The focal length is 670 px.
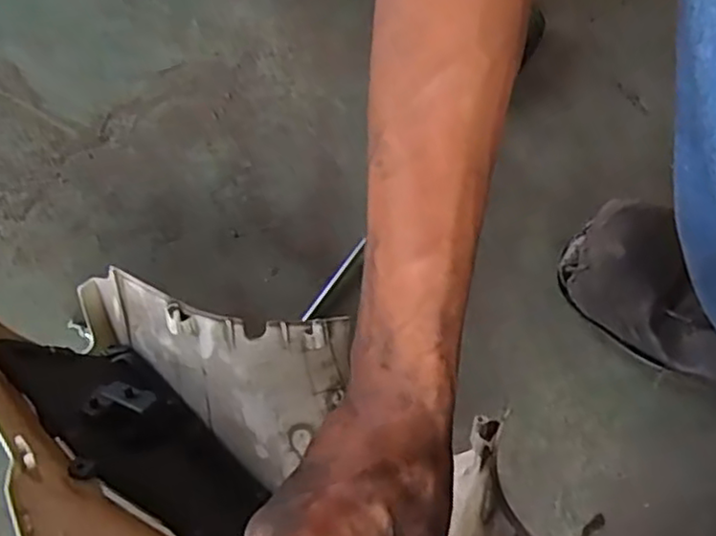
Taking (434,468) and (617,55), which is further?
(617,55)

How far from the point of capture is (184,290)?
0.538 meters

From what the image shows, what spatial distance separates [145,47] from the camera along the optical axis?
62.6 centimetres

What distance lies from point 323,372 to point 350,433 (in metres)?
0.183

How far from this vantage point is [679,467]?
1.678 feet

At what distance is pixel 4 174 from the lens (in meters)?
0.573

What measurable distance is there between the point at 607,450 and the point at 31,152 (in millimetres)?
533

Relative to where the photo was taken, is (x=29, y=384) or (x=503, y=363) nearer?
(x=29, y=384)

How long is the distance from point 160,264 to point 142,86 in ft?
0.582

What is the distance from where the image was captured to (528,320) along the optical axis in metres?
0.554

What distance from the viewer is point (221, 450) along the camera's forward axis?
0.482 metres

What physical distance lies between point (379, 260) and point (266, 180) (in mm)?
303

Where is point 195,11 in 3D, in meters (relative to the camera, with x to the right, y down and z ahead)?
(-0.155, -0.245, 0.640)

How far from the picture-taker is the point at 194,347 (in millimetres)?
459

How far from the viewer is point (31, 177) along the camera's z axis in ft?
1.875

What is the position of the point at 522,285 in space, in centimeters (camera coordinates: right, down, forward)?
(13.9, 1.5, 56.7)

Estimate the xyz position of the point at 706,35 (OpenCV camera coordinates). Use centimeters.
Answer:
(14.6, -9.7, 27.6)

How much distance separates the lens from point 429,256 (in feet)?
0.940

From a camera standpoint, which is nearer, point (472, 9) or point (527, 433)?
point (472, 9)

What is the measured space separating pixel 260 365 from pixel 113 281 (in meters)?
0.122

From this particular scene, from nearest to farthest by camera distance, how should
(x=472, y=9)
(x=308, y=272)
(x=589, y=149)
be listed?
(x=472, y=9) < (x=308, y=272) < (x=589, y=149)

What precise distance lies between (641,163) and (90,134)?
49.3 centimetres

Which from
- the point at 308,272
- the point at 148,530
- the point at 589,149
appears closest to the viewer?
the point at 148,530
